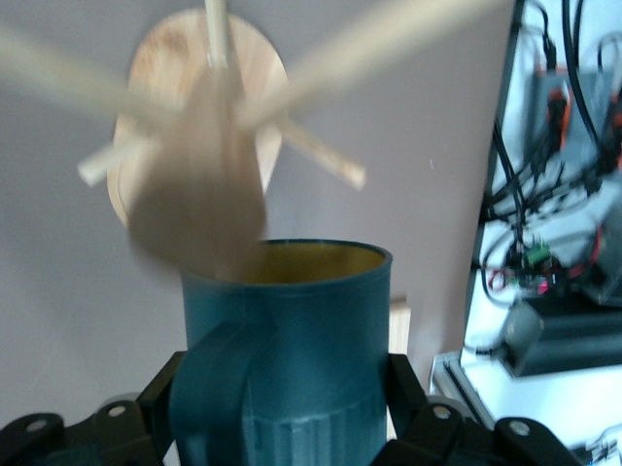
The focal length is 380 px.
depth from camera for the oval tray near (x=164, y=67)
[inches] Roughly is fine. The depth is 12 in.
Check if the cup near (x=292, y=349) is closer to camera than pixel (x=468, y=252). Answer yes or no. Yes
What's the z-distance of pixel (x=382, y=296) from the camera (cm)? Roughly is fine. 13 cm.
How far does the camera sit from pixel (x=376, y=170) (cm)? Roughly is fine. That's 39 cm.
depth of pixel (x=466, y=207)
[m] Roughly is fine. Roughly 0.44 m from the viewpoint.
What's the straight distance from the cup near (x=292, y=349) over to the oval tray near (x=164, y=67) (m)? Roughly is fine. The distance is about 0.27 m.
